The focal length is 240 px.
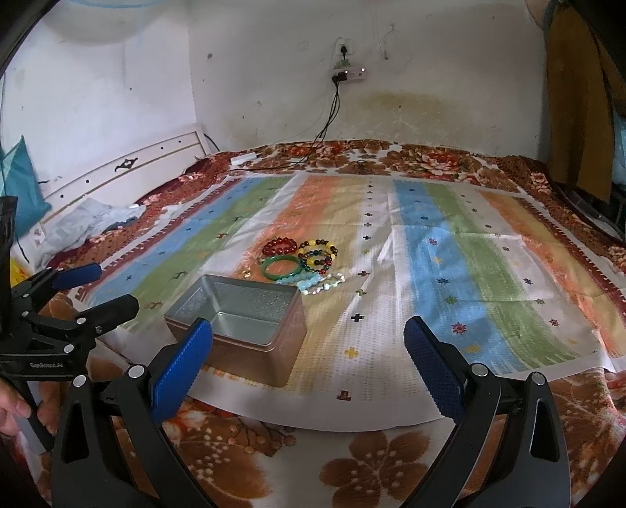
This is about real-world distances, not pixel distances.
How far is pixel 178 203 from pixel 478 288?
94.5 centimetres

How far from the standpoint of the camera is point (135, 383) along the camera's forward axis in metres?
0.055

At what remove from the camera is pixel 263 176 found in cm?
97.4

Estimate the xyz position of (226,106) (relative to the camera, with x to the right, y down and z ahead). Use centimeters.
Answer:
(-51.6, -90.3, 118.2)

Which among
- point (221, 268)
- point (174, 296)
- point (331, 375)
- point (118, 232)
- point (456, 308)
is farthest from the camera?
point (118, 232)

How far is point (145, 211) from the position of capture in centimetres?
74.9

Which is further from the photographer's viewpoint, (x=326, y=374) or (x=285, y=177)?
(x=285, y=177)

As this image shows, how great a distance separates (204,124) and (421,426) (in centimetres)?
170.7

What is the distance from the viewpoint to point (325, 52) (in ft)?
2.894

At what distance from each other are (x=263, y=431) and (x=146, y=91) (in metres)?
1.508

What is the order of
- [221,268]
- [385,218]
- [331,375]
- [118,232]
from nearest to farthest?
1. [331,375]
2. [221,268]
3. [385,218]
4. [118,232]

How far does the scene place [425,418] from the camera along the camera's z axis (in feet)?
0.525

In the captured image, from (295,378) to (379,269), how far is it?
0.776 feet

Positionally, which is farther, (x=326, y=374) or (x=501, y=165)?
(x=501, y=165)

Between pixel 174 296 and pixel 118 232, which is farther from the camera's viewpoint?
pixel 118 232

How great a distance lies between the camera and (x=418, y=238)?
0.467 metres

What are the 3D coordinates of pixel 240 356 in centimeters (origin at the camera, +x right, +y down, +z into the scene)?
(-6.8, 9.6, 20.9)

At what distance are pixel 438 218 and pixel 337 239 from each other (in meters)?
0.276

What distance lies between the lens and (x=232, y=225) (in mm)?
580

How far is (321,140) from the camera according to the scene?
117.6 centimetres

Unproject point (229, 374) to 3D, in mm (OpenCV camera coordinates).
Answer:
(-96, 137, 243)

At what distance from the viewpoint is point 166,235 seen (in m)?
0.582

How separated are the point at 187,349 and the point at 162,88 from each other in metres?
1.543
